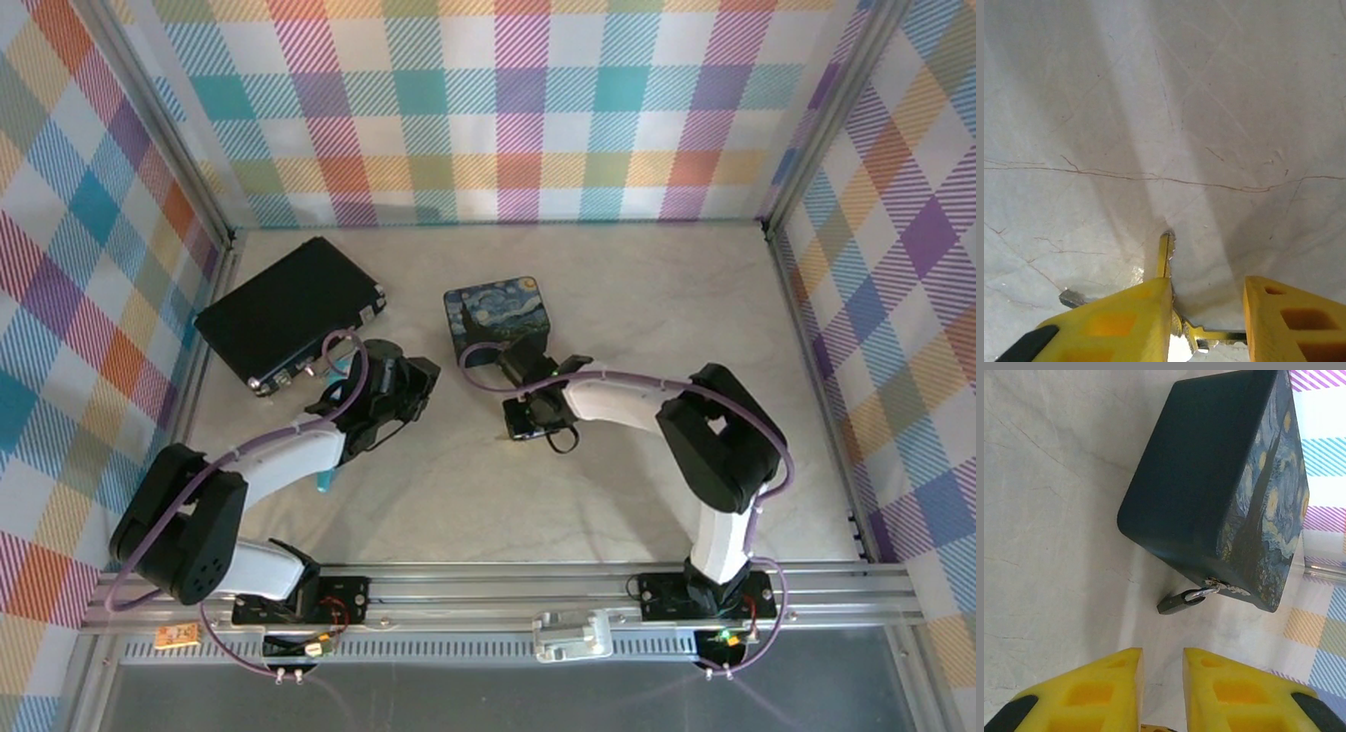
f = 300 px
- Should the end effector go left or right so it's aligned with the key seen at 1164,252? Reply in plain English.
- Relative to my fingers, the key seen at 1164,252 is on my left.
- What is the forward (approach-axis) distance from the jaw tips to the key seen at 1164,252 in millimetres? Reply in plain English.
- Depth-wise, along the approach, the key seen at 1164,252 lies in front of the fingers by 8 millimeters.
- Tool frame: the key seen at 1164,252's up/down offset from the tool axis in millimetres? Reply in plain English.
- The vertical component of the key seen at 1164,252's offset from the gripper axis, in the wrist image, is 10 millimeters up.
